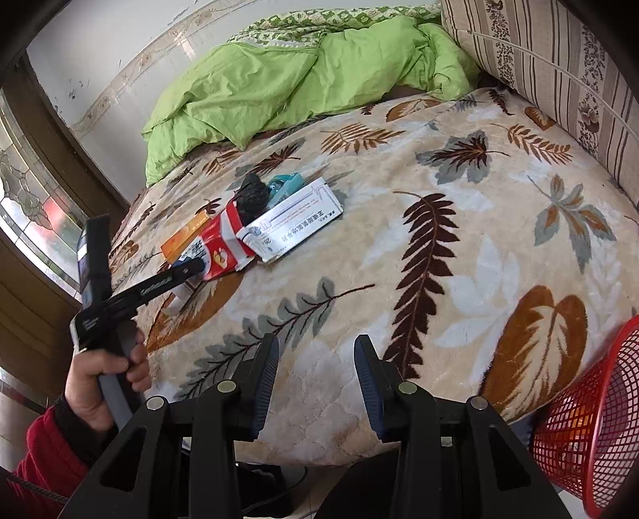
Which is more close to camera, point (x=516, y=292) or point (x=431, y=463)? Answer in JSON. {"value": "point (x=431, y=463)"}
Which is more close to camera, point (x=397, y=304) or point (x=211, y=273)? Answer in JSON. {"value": "point (x=397, y=304)"}
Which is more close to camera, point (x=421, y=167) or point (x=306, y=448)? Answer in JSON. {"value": "point (x=306, y=448)"}
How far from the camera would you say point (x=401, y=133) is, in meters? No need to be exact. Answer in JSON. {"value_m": 0.36}
